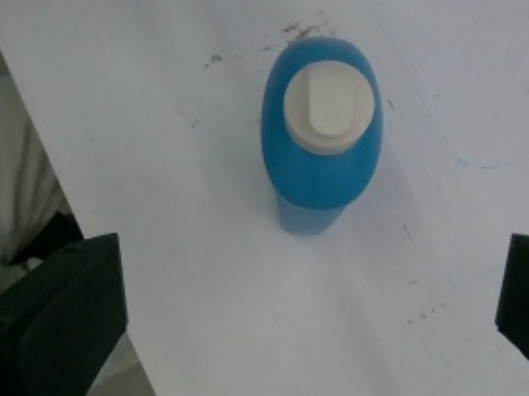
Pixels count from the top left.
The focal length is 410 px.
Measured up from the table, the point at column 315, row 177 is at 16.5 centimeters.
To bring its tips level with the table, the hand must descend 22.1 centimeters.
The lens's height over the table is 33.4 centimeters.
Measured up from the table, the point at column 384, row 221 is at 0.0 centimeters.
